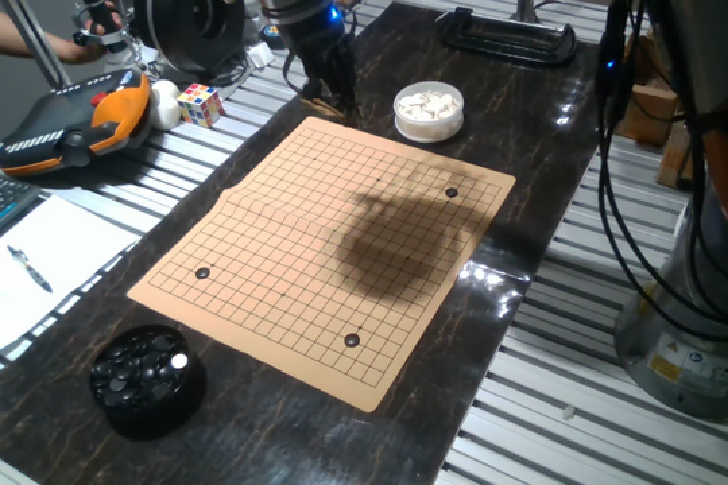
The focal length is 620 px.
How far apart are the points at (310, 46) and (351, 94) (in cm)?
11.6
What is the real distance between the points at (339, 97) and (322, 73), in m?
0.046
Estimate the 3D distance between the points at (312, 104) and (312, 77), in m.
0.034
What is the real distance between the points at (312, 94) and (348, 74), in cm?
7.7
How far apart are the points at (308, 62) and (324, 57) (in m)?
0.025
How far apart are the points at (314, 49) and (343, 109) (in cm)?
10.4
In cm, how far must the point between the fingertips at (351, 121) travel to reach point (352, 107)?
2.2
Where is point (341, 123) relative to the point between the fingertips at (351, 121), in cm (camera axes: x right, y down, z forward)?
-1.0, 0.6, -1.9
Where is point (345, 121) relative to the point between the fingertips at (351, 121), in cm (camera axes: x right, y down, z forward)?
-0.4, 0.5, -2.6
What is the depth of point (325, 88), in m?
0.791
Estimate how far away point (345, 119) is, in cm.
81.9
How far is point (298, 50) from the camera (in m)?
0.727
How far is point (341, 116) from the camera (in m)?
0.816
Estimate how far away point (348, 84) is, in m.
0.809
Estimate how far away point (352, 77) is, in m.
0.821
